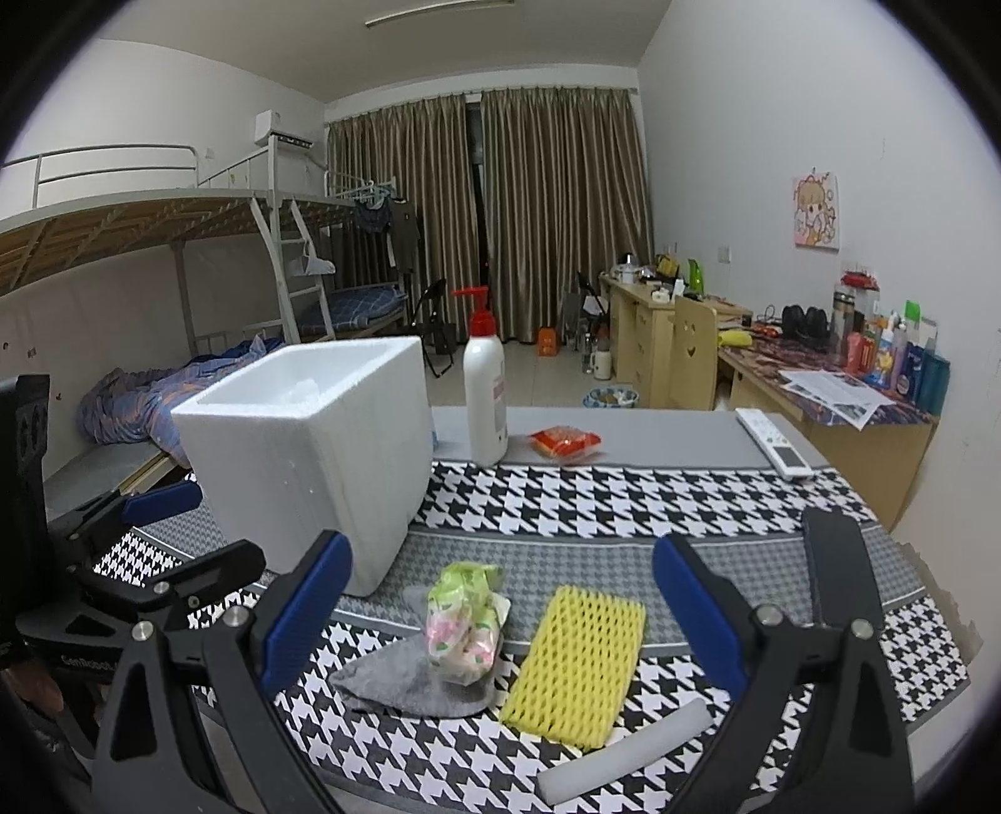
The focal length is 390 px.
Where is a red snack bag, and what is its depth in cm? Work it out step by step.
Pixel: (565, 441)
Edges: (532, 443), (600, 443)
Span in the image = 600 - 532 = 68 px
Real span ≈ 8.3 cm
Depth = focal length · real span / span in the image = 390 · 8.3 / 68 = 47.6 cm
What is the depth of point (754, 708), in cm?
4.2
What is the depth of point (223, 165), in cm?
189.7
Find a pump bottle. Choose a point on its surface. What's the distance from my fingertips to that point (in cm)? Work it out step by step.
Where the fingertips would meet: pixel (504, 532), depth ≈ 12.9 cm
Pump bottle: pixel (485, 401), depth ≈ 41.1 cm
Ahead = object depth - fingertip depth = 41.1 - 12.9 = 28.2 cm
Right of the fingertips ≈ -1.7 cm
Down from the fingertips ≈ -6.4 cm
Straight-line distance = √(ahead² + right² + down²) = √(28.2² + (-1.7)² + (-6.4)²) = 29.0 cm
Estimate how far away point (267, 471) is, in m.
0.224
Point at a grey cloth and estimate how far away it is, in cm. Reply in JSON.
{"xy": [407, 680], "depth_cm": 18.9}
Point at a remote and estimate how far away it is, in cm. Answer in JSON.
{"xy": [773, 441], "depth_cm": 41.6}
